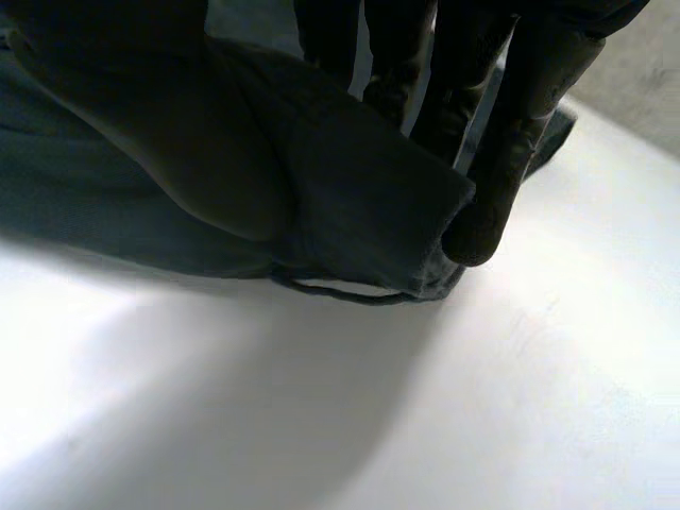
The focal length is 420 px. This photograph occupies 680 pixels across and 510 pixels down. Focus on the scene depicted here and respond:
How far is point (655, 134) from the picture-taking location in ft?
1.897

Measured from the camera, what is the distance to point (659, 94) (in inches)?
22.16

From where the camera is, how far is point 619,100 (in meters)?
0.592

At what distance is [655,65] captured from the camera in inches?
21.88

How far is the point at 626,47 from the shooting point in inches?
22.33

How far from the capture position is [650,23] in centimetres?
54.4

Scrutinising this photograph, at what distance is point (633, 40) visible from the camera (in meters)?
0.560
